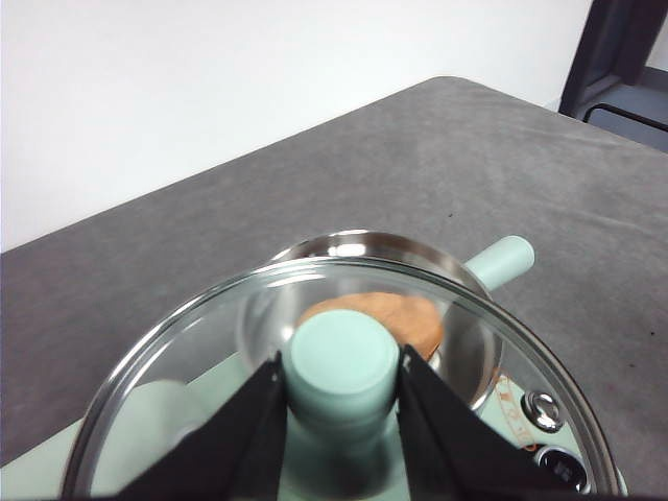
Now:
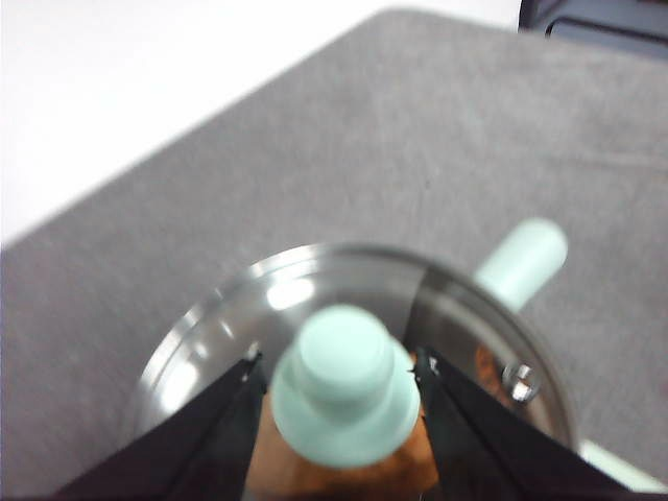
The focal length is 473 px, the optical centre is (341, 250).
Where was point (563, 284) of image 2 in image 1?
[543, 303]
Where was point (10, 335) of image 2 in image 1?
[119, 269]
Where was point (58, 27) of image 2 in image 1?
[195, 54]
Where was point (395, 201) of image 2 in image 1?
[422, 223]
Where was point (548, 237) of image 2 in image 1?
[522, 247]
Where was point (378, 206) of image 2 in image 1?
[408, 224]
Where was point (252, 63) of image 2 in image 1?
[325, 103]
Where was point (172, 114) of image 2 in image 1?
[258, 132]
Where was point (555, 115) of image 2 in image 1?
[565, 180]
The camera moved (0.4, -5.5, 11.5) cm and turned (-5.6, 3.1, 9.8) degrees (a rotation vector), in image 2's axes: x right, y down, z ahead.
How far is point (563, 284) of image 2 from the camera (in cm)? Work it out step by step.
Same point in image 1: (543, 303)
Lens distortion: small
Corrected for the turn = (543, 303) rotated by (5.6, -3.1, -9.8) degrees = (515, 224)
Disparity in y = 224 − 284 = -60 px
Pixels from centre = 224 − 250 = -26 px
Depth = (focal length × move down − pixels from centre × move ahead) / disparity = (473 × (-5.5) − (-26) × 11.5) / (-60) = (-2601.5 − (-299)) / (-60) = -2302.5 / (-60) = 38.4 cm
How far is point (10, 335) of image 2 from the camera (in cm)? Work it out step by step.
Same point in image 1: (119, 269)
Lens distortion: small
Corrected for the turn = (119, 269) rotated by (5.6, -3.1, -9.8) degrees = (91, 264)
Disparity in x = 91 − 10 = 81 px
Pixels from centre = 91 − 341 = -250 px
Depth = (focal length × move right − pixels from centre × move ahead) / disparity = (473 × 0.4 − (-250) × 11.5) / 81 = (189.2 − (-2875)) / 81 = 3064.2 / 81 = 37.8 cm
